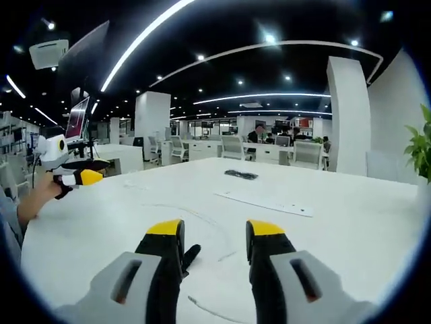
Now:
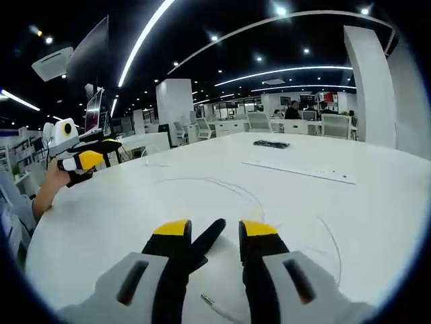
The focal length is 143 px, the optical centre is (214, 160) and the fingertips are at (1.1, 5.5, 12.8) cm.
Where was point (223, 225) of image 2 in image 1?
[198, 249]
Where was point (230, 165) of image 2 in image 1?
[203, 195]
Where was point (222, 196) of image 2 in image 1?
[196, 225]
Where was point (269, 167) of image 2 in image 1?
[237, 199]
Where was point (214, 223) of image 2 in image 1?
[192, 247]
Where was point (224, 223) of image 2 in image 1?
[199, 247]
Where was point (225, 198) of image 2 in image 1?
[199, 228]
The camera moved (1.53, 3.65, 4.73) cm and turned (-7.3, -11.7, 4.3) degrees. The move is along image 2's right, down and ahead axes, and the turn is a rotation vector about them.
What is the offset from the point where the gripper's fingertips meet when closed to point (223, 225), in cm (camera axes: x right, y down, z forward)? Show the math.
Match in image 1: (198, 249)
Lens distortion: too large to triangulate
Depth: about 14.8 cm
Right of the camera: about 1.0 cm
Down from the camera: about 7.2 cm
Offset = (right, down, depth) - fingertips = (1.0, 7.2, 14.8) - (1.1, 5.5, 12.8) = (-0.1, 1.7, 2.0) cm
If I closed now, would that point be between the fingertips? no
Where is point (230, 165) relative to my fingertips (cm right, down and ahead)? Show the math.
Match in image 1: (203, 195)
Lens distortion: too large to triangulate
Depth: about 37.1 cm
Right of the camera: about 4.2 cm
Down from the camera: about 1.1 cm
Offset = (right, down, depth) - fingertips = (4.2, 1.1, 37.1) - (1.1, 5.5, 12.8) = (3.1, -4.4, 24.3) cm
If I closed now, would that point be between the fingertips? no
